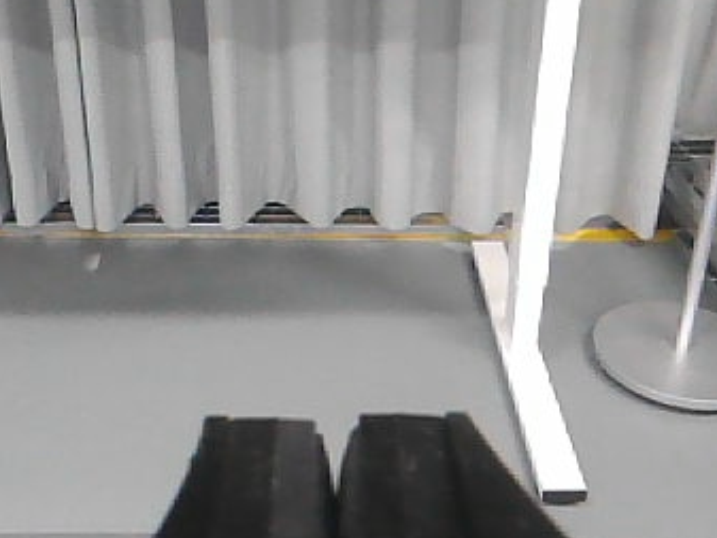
From the camera's point of view, is the spot at (584, 436) or the spot at (462, 190) farther away?
spot at (462, 190)
Work out whether the spot at (696, 517) or the spot at (688, 96) is the more distant one.
spot at (688, 96)
Please give distance of the spot at (696, 517) from the spot at (81, 464). I need it in m. Leave out the unit.
0.84
